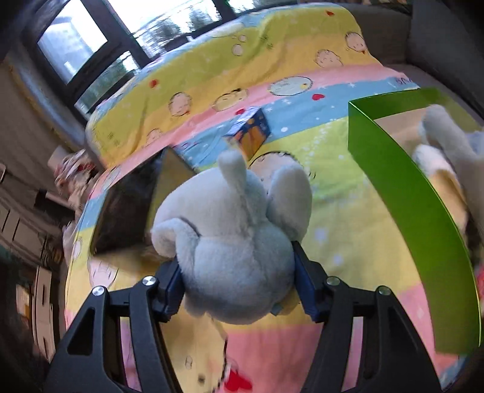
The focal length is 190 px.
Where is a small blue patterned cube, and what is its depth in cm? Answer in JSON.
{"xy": [252, 133], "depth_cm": 24.3}
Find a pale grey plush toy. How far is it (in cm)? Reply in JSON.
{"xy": [236, 242], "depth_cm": 8.7}
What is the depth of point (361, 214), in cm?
15.8
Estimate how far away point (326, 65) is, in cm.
35.4
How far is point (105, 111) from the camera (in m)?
0.45
